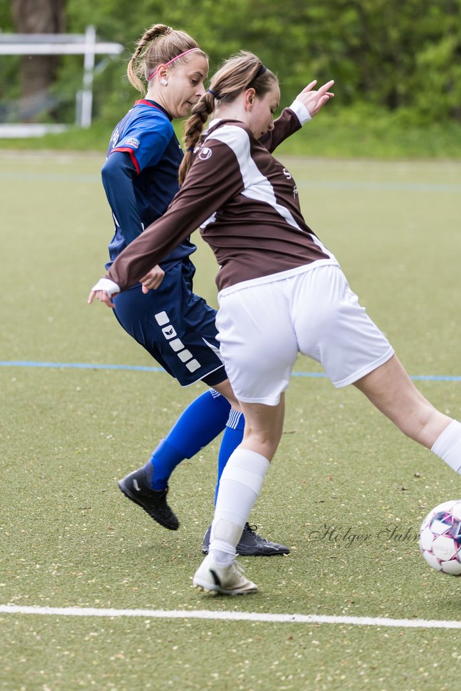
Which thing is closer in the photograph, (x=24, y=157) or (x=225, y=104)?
(x=225, y=104)

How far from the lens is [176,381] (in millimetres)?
13385

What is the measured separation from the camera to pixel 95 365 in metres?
13.9

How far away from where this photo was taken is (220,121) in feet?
23.0

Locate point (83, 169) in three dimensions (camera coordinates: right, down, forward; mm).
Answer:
(-2479, -2979, 38308)

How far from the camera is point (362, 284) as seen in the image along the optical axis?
19.4 metres

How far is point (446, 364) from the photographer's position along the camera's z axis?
46.2 feet

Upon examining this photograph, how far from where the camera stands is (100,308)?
17.5 m

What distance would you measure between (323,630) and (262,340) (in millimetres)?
897

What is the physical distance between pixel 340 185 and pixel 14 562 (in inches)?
1049

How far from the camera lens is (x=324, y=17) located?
49.9 metres

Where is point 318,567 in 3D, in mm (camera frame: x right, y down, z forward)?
(308, 774, 7931)

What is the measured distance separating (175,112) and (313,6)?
42.9m

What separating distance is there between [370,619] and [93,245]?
657 inches

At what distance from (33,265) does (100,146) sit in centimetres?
2233

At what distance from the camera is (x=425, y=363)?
1407 centimetres

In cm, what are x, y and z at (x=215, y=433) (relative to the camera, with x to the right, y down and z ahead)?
(-6, 33, 846)

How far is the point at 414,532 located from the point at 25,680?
2696 millimetres

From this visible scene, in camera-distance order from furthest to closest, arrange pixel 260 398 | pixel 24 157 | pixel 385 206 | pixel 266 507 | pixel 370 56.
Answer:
pixel 370 56, pixel 24 157, pixel 385 206, pixel 266 507, pixel 260 398

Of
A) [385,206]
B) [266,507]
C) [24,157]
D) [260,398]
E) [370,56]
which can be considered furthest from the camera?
[370,56]

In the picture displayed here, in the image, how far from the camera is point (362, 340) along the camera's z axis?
6.92 metres

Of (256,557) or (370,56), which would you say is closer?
(256,557)

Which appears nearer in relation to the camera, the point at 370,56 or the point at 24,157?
the point at 24,157
